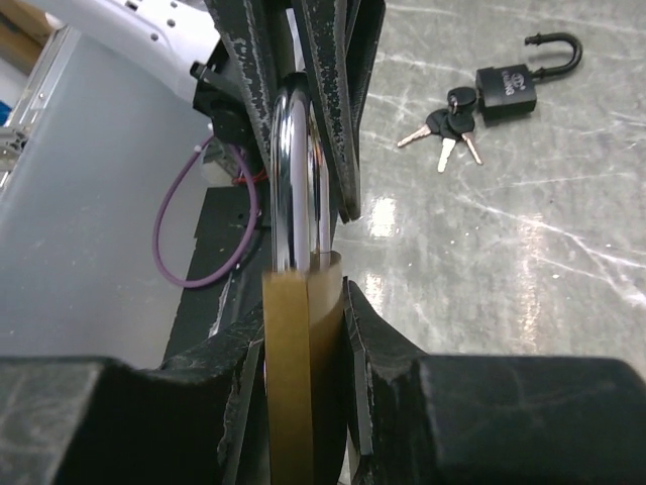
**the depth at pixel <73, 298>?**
Roughly 18.9 inches.

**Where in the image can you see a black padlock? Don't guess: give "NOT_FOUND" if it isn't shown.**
<513, 80>

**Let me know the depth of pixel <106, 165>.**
It's roughly 21.8 inches from the lens.

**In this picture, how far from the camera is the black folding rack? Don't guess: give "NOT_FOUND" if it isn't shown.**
NOT_FOUND

